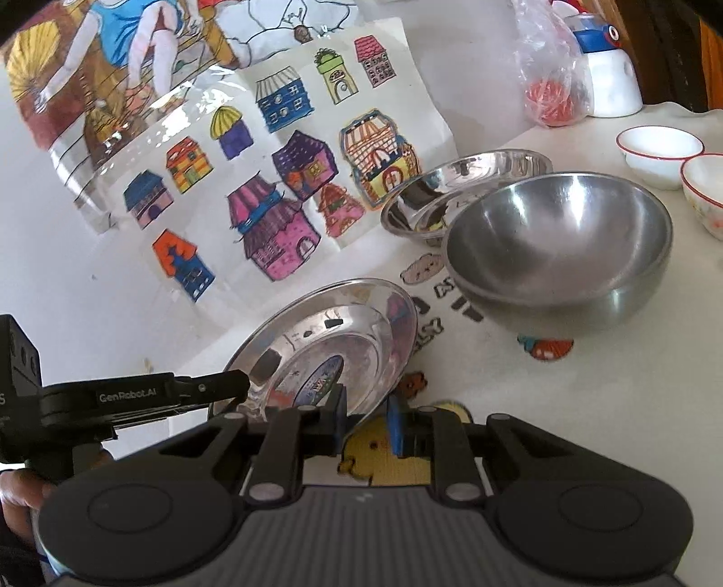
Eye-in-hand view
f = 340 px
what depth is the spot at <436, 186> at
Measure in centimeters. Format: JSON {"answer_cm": 33.4}
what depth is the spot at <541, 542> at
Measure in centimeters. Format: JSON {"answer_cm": 3.8}
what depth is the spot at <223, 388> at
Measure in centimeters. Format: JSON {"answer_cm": 20.4}
